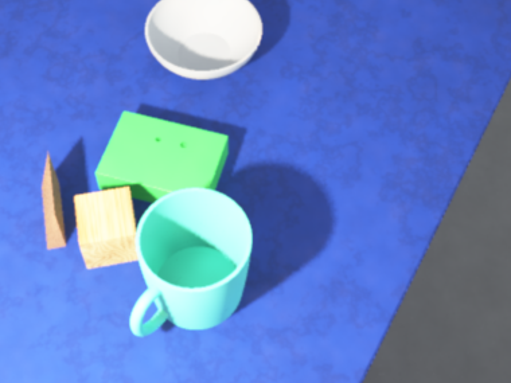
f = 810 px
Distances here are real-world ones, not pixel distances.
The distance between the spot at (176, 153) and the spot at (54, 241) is 0.14 m.
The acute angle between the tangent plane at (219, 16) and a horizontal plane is 45 deg.
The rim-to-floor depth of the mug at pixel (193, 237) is 0.09 m.
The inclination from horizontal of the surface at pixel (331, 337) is 0 deg.
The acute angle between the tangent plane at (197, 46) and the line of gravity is 90 deg.
